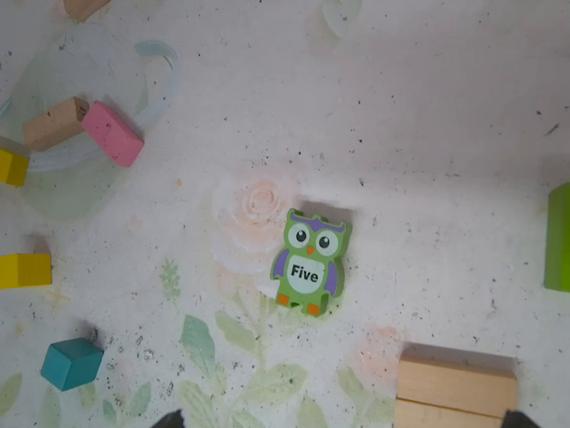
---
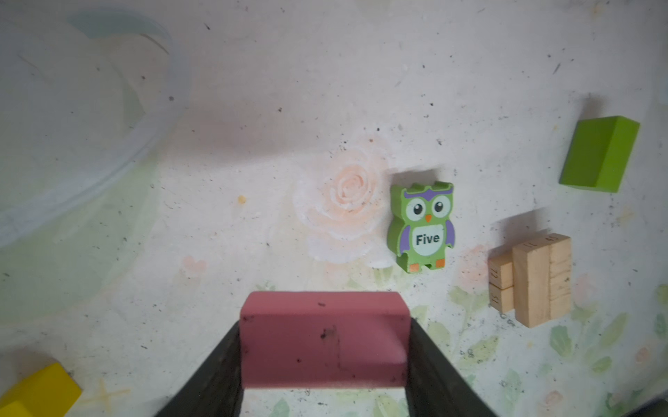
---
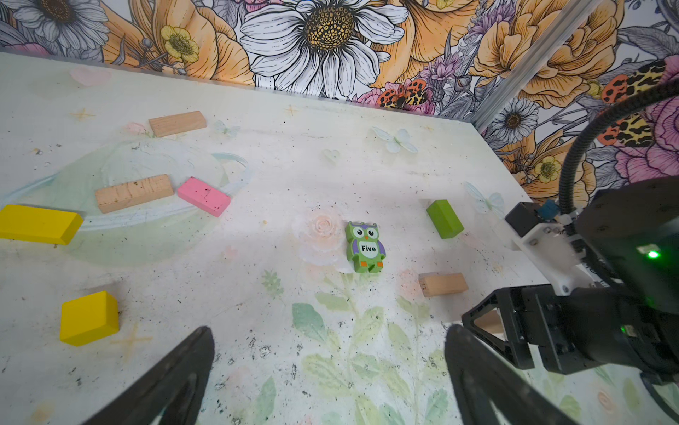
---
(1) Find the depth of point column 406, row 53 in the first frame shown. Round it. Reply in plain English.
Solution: About 25 cm.
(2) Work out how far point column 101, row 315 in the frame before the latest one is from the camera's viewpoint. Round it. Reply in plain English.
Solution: Approximately 17 cm.
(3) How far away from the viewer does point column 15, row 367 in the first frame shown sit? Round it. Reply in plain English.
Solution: Maybe 39 cm.
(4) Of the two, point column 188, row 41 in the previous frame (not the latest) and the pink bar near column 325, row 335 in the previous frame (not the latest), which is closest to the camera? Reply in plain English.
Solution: That would be the pink bar near column 325, row 335 in the previous frame (not the latest).
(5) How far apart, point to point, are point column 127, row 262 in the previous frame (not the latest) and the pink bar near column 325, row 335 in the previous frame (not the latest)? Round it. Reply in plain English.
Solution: It comes to 17 cm.
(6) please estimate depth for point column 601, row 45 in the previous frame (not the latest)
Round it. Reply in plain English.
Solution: It's roughly 22 cm from the lens.
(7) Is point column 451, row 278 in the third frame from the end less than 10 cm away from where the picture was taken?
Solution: no
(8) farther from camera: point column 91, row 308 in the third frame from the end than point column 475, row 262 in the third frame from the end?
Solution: yes
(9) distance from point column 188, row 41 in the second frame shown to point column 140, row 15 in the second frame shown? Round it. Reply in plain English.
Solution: The distance is about 3 cm.
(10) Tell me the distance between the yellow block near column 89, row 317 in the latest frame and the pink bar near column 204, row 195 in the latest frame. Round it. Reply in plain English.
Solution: It comes to 16 cm.
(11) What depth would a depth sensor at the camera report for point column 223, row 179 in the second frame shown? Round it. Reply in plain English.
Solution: Roughly 17 cm.
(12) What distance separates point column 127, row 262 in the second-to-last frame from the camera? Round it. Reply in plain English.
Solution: Roughly 17 cm from the viewpoint.
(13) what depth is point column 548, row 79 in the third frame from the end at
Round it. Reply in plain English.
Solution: The depth is 20 cm.
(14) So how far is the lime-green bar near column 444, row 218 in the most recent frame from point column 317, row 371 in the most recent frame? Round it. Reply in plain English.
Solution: About 31 cm apart.
